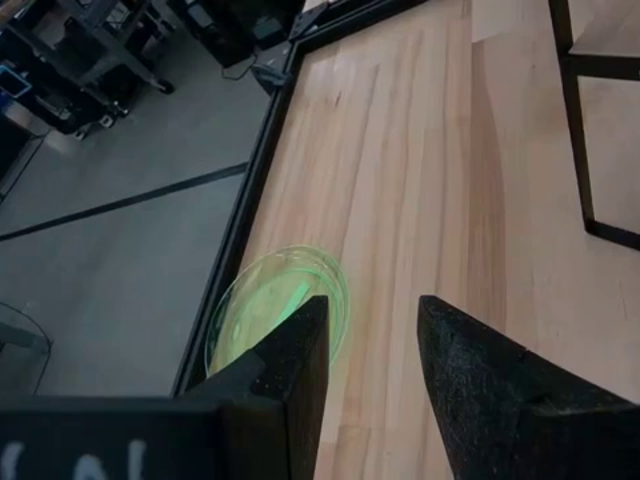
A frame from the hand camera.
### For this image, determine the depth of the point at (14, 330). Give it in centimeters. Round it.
About 239 centimeters

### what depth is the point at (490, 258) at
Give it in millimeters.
About 316 millimeters

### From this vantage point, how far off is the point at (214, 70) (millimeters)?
About 3215 millimeters

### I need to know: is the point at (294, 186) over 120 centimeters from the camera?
No

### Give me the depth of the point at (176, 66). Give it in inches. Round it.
About 146 inches

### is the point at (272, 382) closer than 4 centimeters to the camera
No

